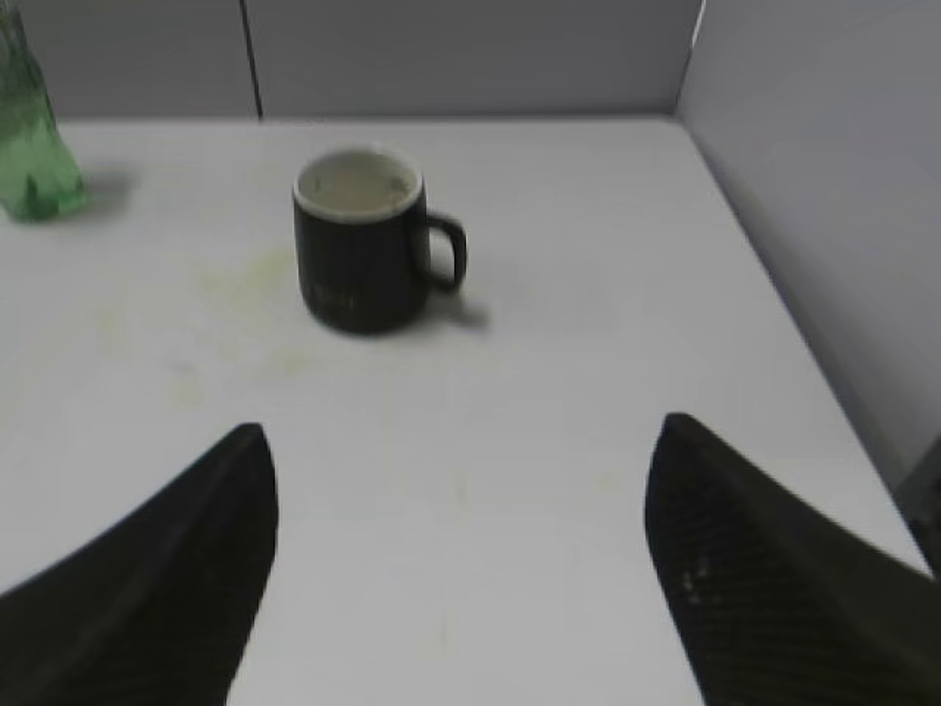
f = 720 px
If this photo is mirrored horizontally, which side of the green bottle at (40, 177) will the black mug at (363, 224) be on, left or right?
left
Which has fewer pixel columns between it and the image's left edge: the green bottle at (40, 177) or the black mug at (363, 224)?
the green bottle
